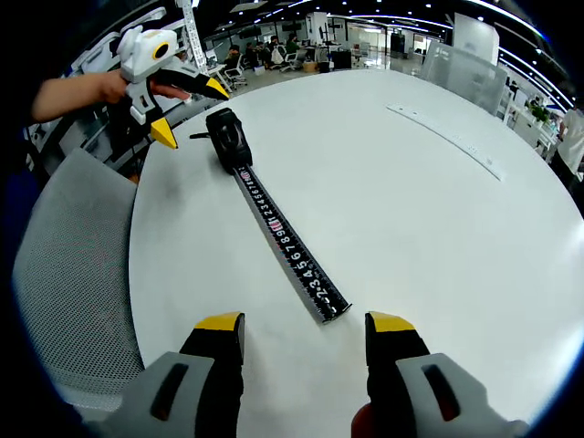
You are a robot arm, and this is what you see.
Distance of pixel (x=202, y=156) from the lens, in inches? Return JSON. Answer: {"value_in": 12}
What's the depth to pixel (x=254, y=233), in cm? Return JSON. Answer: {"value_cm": 20}
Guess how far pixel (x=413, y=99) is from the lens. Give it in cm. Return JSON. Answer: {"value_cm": 39}
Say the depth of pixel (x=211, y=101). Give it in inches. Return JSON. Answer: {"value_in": 34}
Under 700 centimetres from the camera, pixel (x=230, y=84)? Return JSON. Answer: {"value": true}
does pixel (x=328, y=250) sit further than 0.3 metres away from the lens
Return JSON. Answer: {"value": false}
